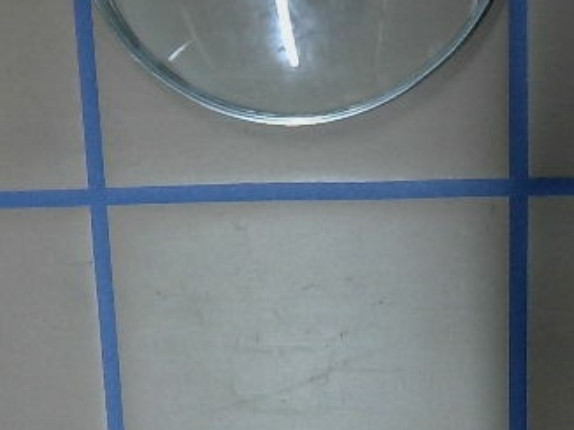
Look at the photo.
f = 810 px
Operator: Let me know the depth of point (294, 337). (Unit: mm) Answer in a sentence.
Robot: It's 470 millimeters away.
Operator: What is the distance between the camera and point (121, 399) (mm)? Tell me briefly.
Robot: Depth: 496 millimeters.
Operator: How far back from the lens is point (181, 311) (mm)? Answer in a sentence.
Robot: It's 482 millimeters away.
Operator: For the log: distance between point (248, 404) and point (274, 346) (mm)? Answer in a sentence.
Robot: The distance is about 39 millimeters.
Operator: What distance is point (248, 404) from the camera at (mm)? Tell me briefly.
Robot: Somewhere near 481 millimeters.
Operator: How much distance separates the camera from point (71, 114) (mm)? Tell me briefly.
Robot: Somewhere near 480 millimeters.
Operator: Is point (130, 288) less than 270 millimeters from the camera? (yes/no)
Robot: no
Operator: Please report the distance between the lens and point (274, 346). (Unit: mm) Answer in a sentence.
Robot: I'd estimate 473 millimeters.
